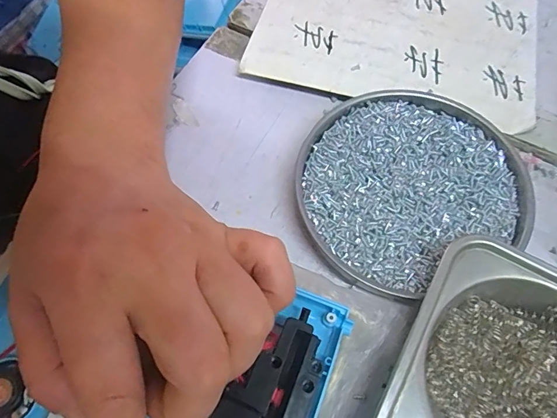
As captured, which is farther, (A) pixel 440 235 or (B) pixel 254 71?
(B) pixel 254 71

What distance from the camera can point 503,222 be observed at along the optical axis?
25.1cm

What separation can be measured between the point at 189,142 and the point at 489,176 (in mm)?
196

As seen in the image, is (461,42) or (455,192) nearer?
(455,192)

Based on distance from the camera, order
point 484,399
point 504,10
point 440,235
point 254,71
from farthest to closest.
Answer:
1. point 504,10
2. point 254,71
3. point 440,235
4. point 484,399

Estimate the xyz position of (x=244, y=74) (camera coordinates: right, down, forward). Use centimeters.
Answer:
(-2.5, -9.9, 31.4)

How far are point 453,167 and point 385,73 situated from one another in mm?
92

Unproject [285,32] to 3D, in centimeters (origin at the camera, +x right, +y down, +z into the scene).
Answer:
(0.6, -13.7, 33.1)

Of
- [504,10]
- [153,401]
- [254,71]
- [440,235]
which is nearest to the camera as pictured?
[153,401]

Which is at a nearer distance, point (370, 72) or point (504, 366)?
point (504, 366)

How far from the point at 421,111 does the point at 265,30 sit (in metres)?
0.14

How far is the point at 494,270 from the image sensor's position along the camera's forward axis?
0.22 metres

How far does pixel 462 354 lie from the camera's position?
0.708 feet

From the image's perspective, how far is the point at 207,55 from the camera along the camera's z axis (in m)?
0.33

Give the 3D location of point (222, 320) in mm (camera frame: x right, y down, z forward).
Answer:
(-20, 39, 148)

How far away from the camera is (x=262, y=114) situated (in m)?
0.31

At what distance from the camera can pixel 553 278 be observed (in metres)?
0.21

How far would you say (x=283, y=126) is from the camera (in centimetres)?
30.2

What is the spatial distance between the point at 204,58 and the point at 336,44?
101 millimetres

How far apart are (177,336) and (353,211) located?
0.490 feet

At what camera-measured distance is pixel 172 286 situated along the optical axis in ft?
0.48

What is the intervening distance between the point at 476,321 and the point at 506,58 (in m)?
0.21

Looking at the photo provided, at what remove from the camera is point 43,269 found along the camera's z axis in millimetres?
146
